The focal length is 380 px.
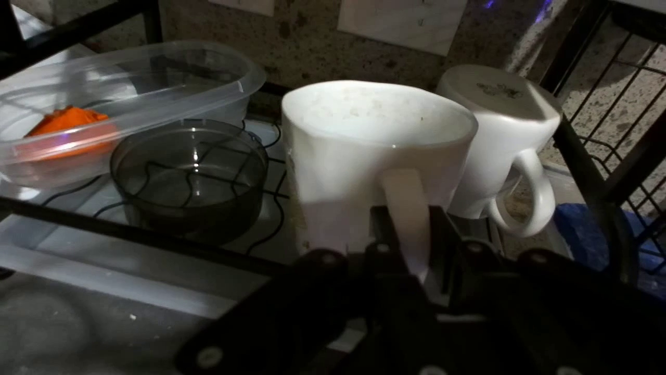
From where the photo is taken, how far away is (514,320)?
0.087m

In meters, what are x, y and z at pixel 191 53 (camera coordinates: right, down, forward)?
(-0.152, -0.142, 0.402)

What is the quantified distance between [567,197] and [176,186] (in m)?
0.369

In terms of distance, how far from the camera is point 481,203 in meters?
0.320

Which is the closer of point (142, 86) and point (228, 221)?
point (228, 221)

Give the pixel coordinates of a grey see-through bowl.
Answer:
(190, 177)

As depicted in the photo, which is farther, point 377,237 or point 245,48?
point 245,48

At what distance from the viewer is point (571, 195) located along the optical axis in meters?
0.388

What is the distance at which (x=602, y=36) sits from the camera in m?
0.343

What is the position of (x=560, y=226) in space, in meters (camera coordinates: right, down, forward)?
(0.195, 0.034, 0.332)

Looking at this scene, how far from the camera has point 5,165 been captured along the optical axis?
24.7 centimetres

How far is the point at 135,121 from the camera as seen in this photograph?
27.9 cm

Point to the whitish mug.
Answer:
(359, 157)

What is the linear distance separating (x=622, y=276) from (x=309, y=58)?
0.332 m

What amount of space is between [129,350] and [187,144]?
0.156 meters

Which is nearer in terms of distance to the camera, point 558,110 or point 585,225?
point 558,110

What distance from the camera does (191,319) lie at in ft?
0.888

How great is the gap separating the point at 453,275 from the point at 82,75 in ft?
1.338

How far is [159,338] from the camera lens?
0.262 metres
